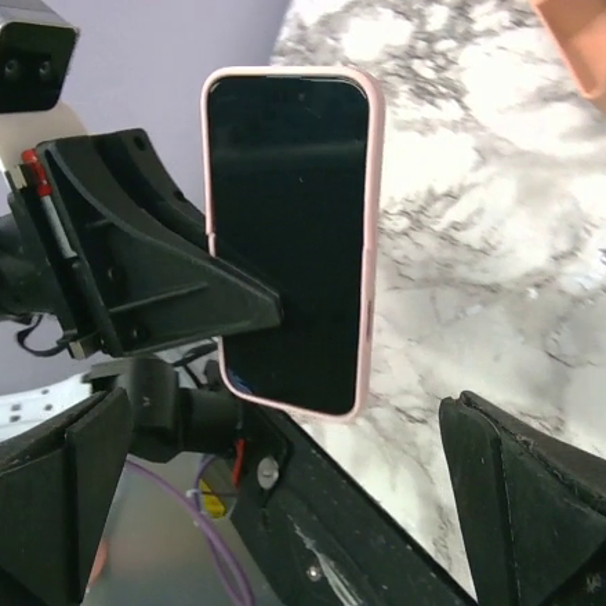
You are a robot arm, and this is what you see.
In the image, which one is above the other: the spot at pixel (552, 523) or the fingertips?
The fingertips appear above the spot at pixel (552, 523) in the image.

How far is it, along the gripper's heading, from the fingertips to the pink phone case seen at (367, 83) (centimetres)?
Depth-wise, along the approach, the pink phone case seen at (367, 83) lies in front of the fingers by 10.3 centimetres.

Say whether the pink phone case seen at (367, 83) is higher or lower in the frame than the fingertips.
The pink phone case seen at (367, 83) is higher in the frame.

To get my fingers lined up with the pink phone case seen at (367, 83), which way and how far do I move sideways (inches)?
The side-to-side move that centers the gripper on the pink phone case seen at (367, 83) is 1.0 inches right.

